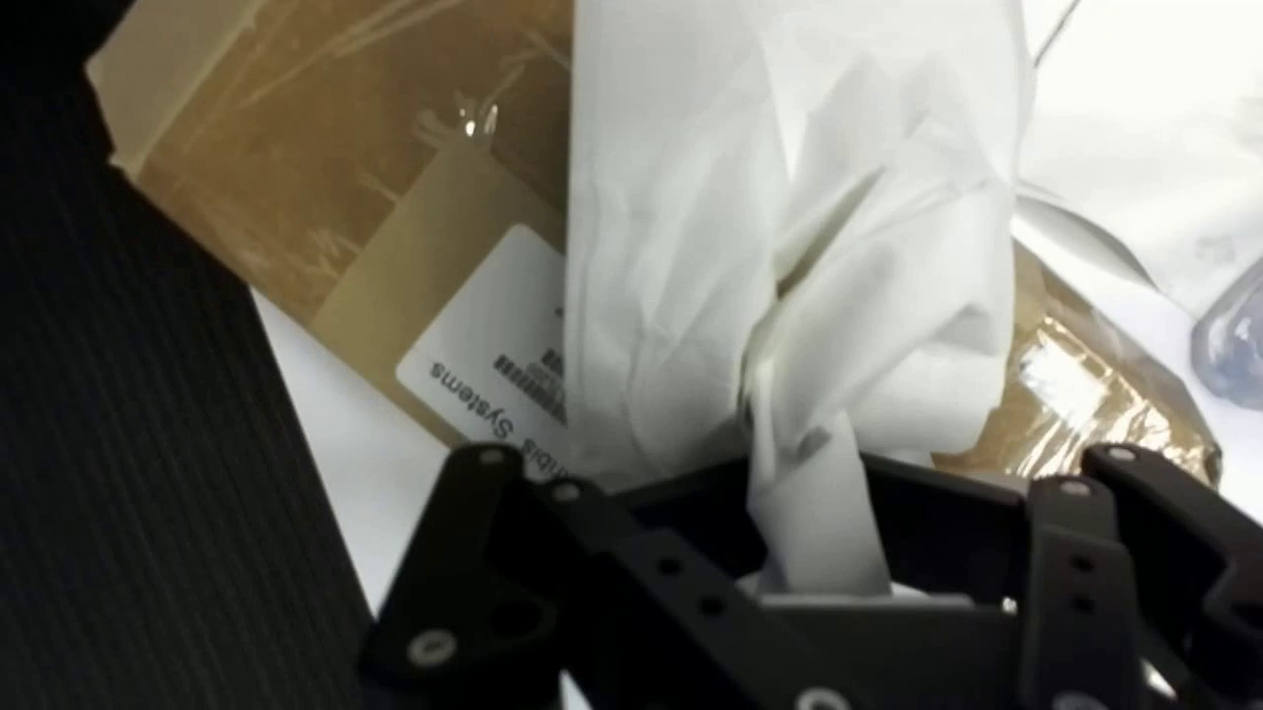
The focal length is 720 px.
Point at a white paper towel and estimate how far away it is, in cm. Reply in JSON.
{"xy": [795, 126], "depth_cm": 12.6}
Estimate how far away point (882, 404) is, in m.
0.13
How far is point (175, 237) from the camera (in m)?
1.02
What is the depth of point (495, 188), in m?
0.17
